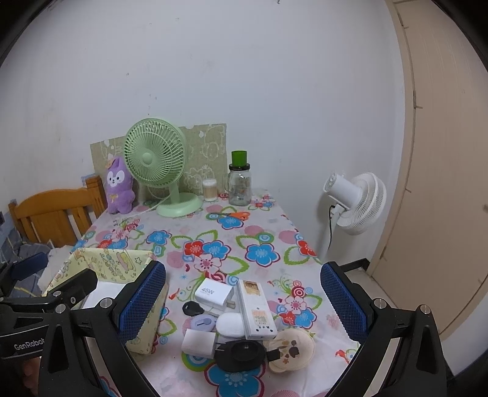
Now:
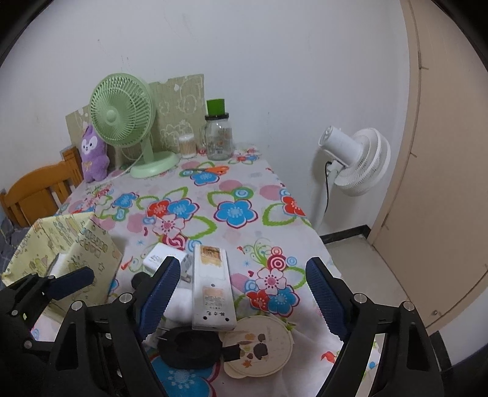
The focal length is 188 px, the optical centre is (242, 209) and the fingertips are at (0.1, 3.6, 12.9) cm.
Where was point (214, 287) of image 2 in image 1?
[259, 309]
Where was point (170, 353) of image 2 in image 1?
[226, 360]
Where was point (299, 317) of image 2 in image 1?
[317, 328]
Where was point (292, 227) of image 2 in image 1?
[307, 265]
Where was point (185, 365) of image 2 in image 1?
[238, 368]
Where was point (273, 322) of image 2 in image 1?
[300, 332]
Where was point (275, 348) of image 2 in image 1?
[303, 349]
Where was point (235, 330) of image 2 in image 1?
[275, 339]
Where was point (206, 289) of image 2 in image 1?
[254, 311]
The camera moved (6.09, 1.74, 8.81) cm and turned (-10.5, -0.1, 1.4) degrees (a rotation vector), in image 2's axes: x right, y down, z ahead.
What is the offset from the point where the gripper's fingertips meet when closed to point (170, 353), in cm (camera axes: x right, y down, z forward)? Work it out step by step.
In image 1: (226, 360)
Lens distortion: too large to triangulate
Depth: about 14.8 cm
Right of the camera: about -7.8 cm
Down from the camera: about 15.6 cm
Offset = (right, down, depth) - fingertips = (-7.8, 15.6, 14.8) - (0.1, 3.6, 12.9) = (-7.9, 12.0, 1.9) cm
Between the fingers? no
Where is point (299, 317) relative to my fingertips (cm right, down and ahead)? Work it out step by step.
In image 1: (317, 328)
Lens distortion: too large to triangulate
Depth: about 18.8 cm
Right of the camera: about 6.7 cm
Down from the camera: about 12.8 cm
Offset = (right, down, depth) - fingertips = (6.7, 12.8, 18.8) - (0.1, 3.6, 12.9) = (6.6, 9.2, 5.9) cm
Between the fingers? no
